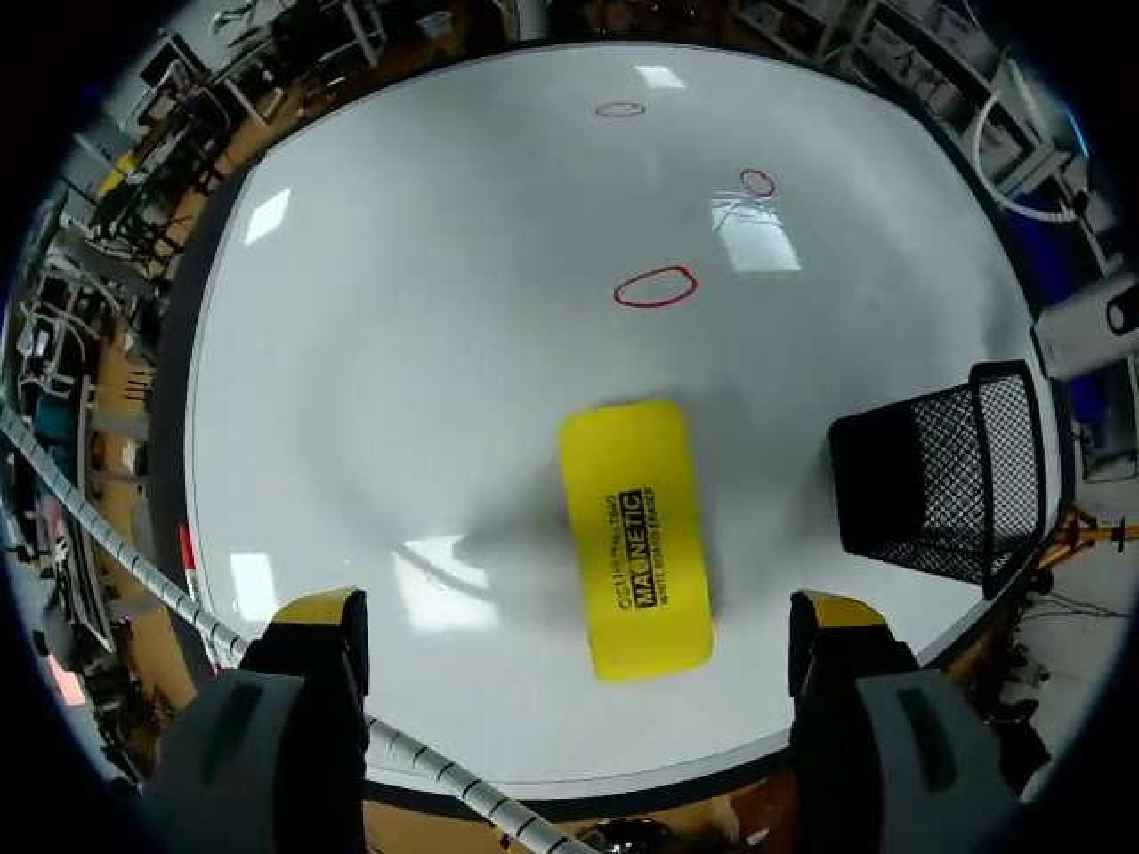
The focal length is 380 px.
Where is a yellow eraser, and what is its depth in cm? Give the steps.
Pixel: (627, 458)
Opposite edges: (578, 551), (699, 530)
Apparent span = √((699 − 578)² + (551 − 530)²) = 123 px
True span ≈ 4.7 cm
Distance from the camera = focal length × true span ÷ apparent span = 380 × 4.7 ÷ 123 = 14.5 cm
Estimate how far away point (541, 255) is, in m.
0.180
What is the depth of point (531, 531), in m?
0.162
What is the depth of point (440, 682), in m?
0.153
